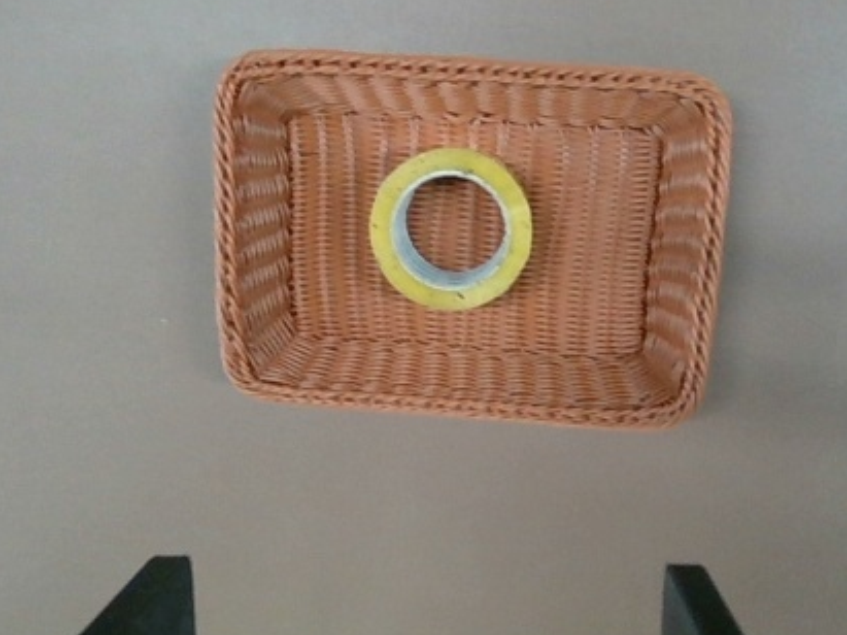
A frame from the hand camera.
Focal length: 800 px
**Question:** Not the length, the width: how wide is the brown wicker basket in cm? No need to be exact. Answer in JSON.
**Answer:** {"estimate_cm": 24}

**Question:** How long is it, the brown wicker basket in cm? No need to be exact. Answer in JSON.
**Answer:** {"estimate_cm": 34}

